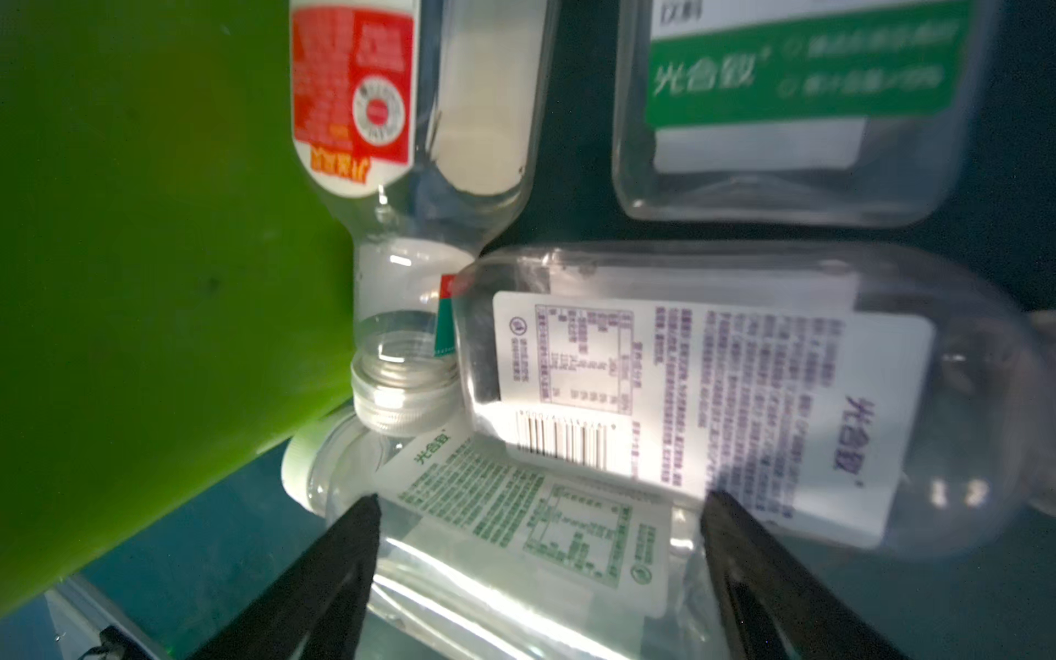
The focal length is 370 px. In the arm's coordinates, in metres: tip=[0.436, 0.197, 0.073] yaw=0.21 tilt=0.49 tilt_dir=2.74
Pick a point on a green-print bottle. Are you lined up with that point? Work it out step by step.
Green-print bottle: at (514, 531)
Where the gripper would land: (535, 500)
Offset right in the picture: about -0.003 m
Offset up in the picture: about -0.004 m
Picture right, in the arm's axes = (cos(yaw), sin(yaw)) = (cos(0.21), sin(0.21)) = (0.978, 0.208)
Picture up, in the arm's axes = (-sin(yaw), cos(yaw)) = (-0.208, 0.978)
Move = offset right * picture right + offset up * picture up = -0.003 * (0.978, 0.208) + (-0.004) * (-0.208, 0.978) = (-0.002, -0.005) m
Target = tip + move = (0.436, 0.197) + (-0.002, -0.005) = (0.434, 0.192) m
Length of the move = sqrt((-0.002)^2 + (-0.005)^2) = 0.005 m
Lined up (within 0.02 m)? 0.005 < 0.02, so yes
